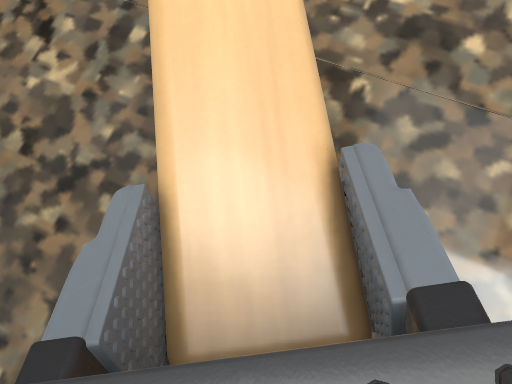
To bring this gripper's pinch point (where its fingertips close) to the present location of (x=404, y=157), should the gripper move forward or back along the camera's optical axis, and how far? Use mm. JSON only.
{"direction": "forward", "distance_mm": 58}

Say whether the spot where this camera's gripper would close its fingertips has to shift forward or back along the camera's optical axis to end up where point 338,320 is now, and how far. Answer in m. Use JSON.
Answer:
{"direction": "back", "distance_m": 0.028}

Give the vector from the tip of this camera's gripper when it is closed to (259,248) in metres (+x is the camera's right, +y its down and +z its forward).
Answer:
(0.002, 0.009, -0.020)

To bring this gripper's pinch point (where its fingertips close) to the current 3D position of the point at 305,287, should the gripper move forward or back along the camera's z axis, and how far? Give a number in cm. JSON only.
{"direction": "back", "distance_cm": 2.5}

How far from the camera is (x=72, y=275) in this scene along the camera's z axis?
98 millimetres

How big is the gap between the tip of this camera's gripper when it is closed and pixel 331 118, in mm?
89

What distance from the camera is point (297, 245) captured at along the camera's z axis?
110mm

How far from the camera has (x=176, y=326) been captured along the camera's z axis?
0.110 metres

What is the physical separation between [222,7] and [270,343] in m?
0.107

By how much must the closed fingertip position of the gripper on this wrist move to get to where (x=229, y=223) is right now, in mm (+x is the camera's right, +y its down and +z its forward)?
(-7, 2, -16)

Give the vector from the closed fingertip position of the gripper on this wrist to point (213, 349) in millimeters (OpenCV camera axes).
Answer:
(-10, 33, -26)

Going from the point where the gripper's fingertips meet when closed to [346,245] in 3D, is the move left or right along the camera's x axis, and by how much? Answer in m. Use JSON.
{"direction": "right", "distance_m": 0.025}

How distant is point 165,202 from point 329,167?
48 mm

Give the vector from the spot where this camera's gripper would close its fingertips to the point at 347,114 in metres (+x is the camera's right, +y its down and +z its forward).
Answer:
(0.045, -0.044, 0.069)

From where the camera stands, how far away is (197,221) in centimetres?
11.7

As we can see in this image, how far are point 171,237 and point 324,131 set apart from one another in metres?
0.054

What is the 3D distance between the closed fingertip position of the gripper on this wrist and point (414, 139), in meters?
0.100

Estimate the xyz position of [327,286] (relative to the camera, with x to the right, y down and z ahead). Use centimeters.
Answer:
(1.8, 2.4, 10.6)

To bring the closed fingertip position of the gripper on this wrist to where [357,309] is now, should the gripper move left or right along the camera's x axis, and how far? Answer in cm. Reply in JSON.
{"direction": "right", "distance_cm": 2.6}

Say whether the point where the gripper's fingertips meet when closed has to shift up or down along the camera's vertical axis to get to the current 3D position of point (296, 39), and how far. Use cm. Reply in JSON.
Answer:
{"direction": "up", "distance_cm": 5.5}
